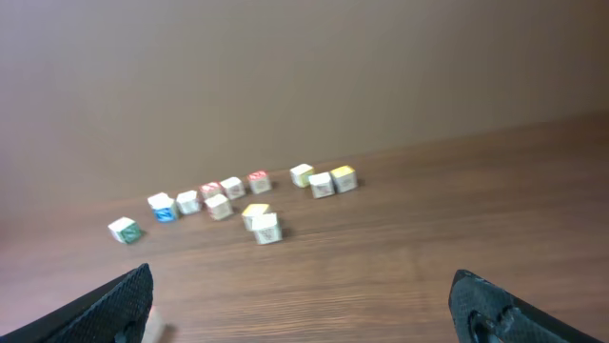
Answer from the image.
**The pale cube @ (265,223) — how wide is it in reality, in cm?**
4 cm

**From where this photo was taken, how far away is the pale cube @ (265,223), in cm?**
43 cm

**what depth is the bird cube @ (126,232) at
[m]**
0.52 m

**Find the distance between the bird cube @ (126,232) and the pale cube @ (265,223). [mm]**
265 mm

